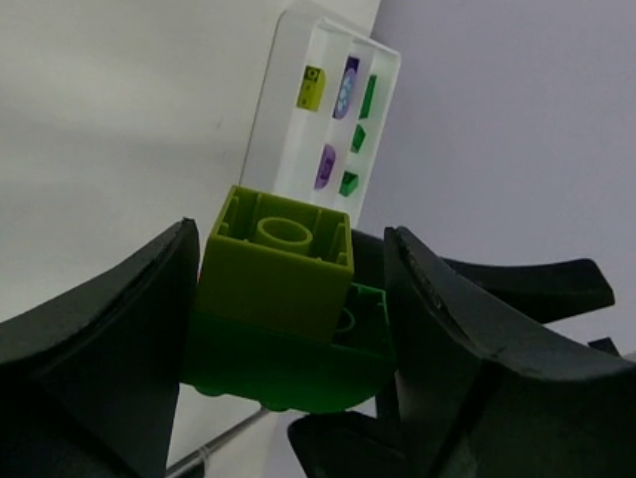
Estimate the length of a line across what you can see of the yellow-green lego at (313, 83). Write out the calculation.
Actual size: about 4.5 cm
Edges: (307, 108), (317, 68)
Size in pixels = sqrt((317 - 307)^2 + (108 - 68)^2) = 41 px
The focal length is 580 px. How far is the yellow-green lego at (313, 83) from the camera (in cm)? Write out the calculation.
Distance = focal length * actual size / size in pixels = 580 * 4.5 / 41 = 63.7 cm
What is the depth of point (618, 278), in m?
0.699
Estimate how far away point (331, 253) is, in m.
0.140
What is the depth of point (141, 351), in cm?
9.2
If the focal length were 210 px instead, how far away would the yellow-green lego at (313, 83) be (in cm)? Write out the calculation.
Distance = focal length * actual size / size in pixels = 210 * 4.5 / 41 = 23.0 cm
